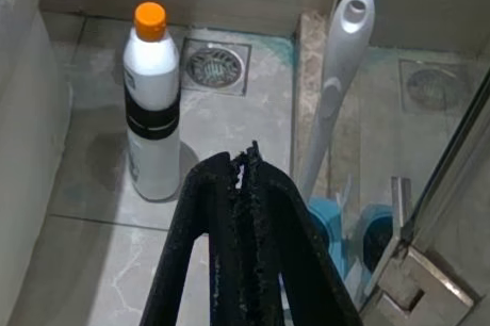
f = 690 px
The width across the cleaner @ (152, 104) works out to 62 mm.
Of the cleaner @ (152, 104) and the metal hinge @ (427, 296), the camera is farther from the cleaner.
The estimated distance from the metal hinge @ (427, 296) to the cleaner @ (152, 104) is 379 mm.
